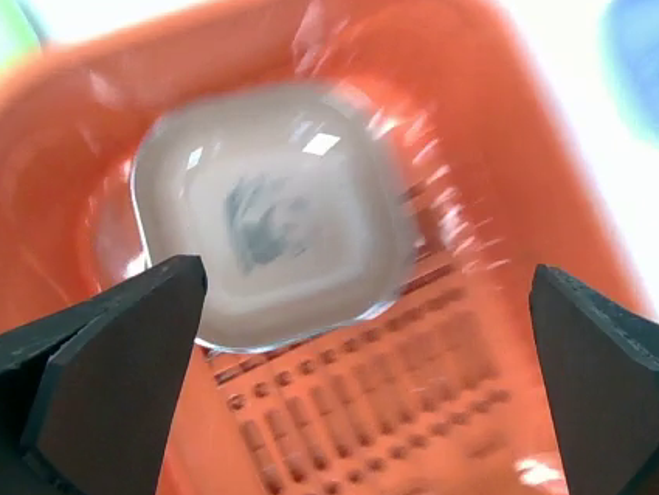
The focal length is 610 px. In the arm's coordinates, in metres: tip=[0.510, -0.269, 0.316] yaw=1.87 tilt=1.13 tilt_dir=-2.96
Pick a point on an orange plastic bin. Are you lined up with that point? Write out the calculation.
Orange plastic bin: at (385, 446)
Going straight down, the gripper lands at: (287, 317)
Error right in the picture ≈ 0.075 m
Error up in the picture ≈ -0.081 m
Picture right, in the arm's axes = (cos(yaw), sin(yaw)) = (cos(1.87), sin(1.87)) = (-0.295, 0.956)
Picture up, in the arm's axes = (-sin(yaw), cos(yaw)) = (-0.956, -0.295)
Move = error right × picture right + error up × picture up = 0.075 × (-0.295, 0.956) + (-0.081) × (-0.956, -0.295) = (0.055, 0.096) m
New position = tip + move = (0.510, -0.269) + (0.055, 0.096) = (0.565, -0.173) m
Length of the move = √(0.055² + 0.096²) = 0.111 m
Lined up (within 0.02 m)? 0.111 ≥ 0.02, so no
